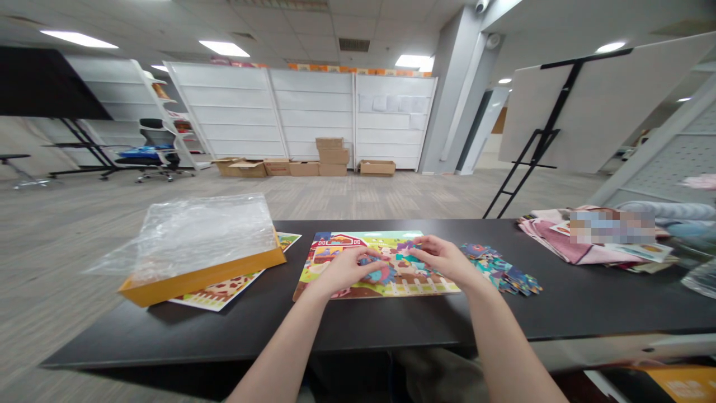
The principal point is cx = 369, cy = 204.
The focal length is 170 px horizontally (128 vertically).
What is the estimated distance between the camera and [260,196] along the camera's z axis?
1.369 feet

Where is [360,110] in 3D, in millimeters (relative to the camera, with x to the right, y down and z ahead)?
(-122, -1774, 2466)

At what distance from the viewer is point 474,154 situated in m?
2.966

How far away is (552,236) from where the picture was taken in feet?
1.627

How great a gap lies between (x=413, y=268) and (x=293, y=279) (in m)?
0.251

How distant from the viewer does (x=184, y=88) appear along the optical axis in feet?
6.620

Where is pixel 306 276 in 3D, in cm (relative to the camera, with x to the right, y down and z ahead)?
(-12.9, 19.4, 35.4)

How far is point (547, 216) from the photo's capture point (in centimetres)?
55.8

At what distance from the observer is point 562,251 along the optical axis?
1.477 feet

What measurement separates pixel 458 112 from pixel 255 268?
3206mm

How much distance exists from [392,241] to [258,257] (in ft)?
1.031

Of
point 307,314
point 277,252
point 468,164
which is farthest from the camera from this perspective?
point 468,164

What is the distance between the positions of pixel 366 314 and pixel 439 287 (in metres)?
0.150

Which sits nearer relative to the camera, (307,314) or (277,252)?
(307,314)

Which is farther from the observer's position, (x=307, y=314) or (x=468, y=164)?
(x=468, y=164)

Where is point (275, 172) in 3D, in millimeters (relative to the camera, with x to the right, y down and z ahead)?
(-1521, -687, 2825)

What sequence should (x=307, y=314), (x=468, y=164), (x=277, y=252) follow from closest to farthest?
(x=307, y=314) < (x=277, y=252) < (x=468, y=164)

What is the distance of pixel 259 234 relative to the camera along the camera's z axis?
395mm

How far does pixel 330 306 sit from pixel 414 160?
317.5cm

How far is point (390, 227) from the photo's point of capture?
5.394 feet

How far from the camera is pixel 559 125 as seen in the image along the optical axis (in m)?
0.858

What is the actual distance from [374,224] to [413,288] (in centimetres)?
132.7
